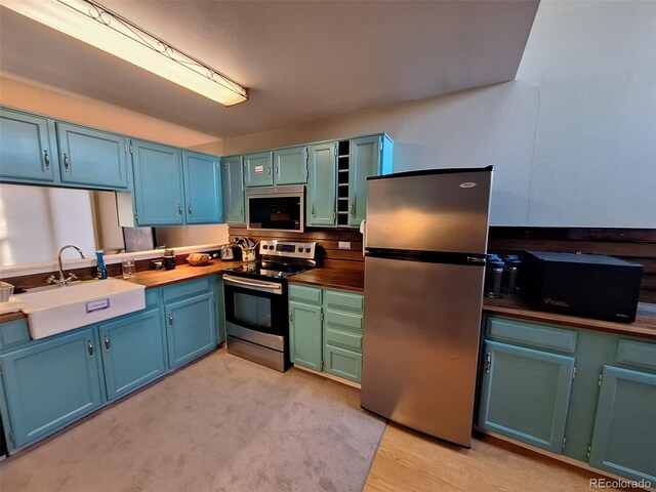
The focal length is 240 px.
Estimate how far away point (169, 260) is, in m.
2.69
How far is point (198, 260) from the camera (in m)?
2.90
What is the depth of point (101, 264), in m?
2.16
